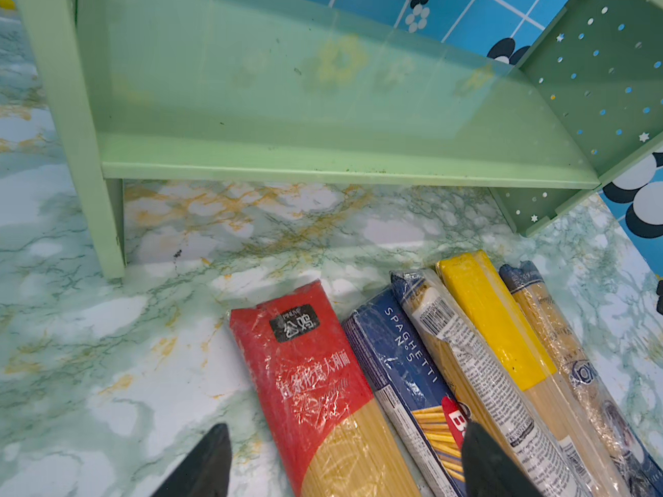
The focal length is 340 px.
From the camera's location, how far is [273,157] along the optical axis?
0.210 m

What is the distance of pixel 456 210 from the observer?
464 mm

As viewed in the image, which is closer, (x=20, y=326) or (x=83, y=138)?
(x=83, y=138)

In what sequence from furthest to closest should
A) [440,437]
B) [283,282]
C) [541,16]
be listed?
1. [541,16]
2. [283,282]
3. [440,437]

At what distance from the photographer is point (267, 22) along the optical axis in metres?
0.274

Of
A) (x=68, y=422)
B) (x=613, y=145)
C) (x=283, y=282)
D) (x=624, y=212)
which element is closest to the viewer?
(x=68, y=422)

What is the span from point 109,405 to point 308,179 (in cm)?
18.6

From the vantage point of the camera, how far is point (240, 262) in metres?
0.309

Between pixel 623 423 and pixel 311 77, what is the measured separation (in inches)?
17.20

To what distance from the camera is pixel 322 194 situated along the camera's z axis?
1.264 ft

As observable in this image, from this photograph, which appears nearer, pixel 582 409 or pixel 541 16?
pixel 582 409

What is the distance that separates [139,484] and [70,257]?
0.505 ft

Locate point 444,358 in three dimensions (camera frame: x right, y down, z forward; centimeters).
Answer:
(9.5, 8.5, 28.3)

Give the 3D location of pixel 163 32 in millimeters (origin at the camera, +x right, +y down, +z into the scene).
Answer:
(-108, -130, 223)

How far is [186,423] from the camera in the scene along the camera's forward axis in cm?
23.8

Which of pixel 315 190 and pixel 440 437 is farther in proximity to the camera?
pixel 315 190

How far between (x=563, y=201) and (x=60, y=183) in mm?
541

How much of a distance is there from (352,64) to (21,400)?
1.047ft

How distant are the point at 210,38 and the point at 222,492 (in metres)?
0.250

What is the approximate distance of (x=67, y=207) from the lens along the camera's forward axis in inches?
10.81

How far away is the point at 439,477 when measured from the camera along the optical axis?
0.842ft

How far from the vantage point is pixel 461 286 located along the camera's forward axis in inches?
14.20

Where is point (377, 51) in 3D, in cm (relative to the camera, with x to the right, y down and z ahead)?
(4.5, -17.5, 32.3)
